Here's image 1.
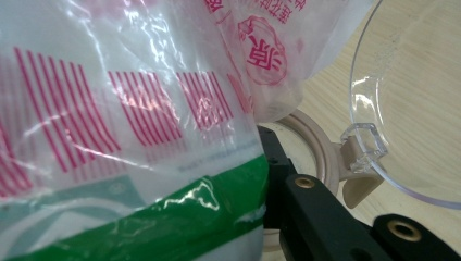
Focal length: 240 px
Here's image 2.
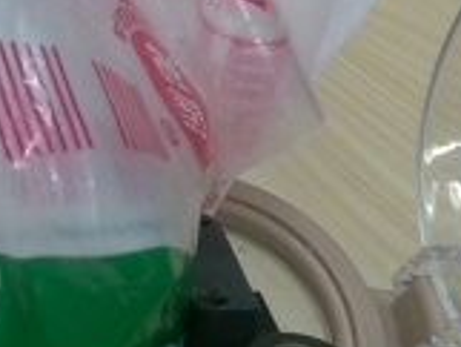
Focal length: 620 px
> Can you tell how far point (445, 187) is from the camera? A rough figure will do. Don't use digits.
One hundred twenty-five millimetres
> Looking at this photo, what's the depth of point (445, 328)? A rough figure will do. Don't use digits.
One hundred twenty millimetres
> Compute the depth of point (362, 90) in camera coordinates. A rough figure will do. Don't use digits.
Three hundred ten millimetres
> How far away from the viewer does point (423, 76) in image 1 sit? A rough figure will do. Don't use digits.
Two hundred sixty-six millimetres
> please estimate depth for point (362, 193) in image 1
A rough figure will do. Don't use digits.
One hundred forty-two millimetres
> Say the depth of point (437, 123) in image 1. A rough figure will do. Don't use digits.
Two hundred thirty millimetres
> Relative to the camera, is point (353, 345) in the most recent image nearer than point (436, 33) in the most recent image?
Yes
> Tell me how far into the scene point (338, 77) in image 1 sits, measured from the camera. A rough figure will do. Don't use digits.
Two hundred seventy-one millimetres
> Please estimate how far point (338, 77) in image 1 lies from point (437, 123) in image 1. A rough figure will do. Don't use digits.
One hundred four millimetres
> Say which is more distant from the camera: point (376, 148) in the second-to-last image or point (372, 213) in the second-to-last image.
Point (372, 213) in the second-to-last image
